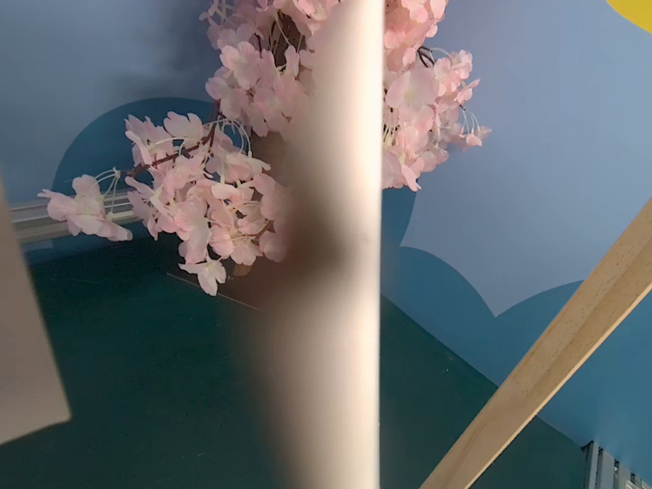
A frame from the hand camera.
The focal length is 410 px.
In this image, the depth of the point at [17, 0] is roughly forty centimetres.
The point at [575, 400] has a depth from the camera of sixty centimetres.
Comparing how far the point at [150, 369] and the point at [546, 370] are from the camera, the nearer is the point at [546, 370].
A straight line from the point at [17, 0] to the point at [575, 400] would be eighty-two centimetres long.
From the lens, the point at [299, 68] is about forty-one centimetres away.
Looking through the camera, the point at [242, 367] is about fifty centimetres away.
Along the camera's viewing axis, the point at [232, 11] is forty-six centimetres out.
